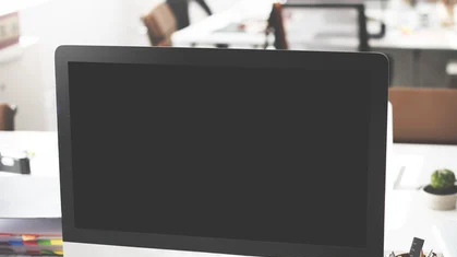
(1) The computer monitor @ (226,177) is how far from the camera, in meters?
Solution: 1.817 meters.
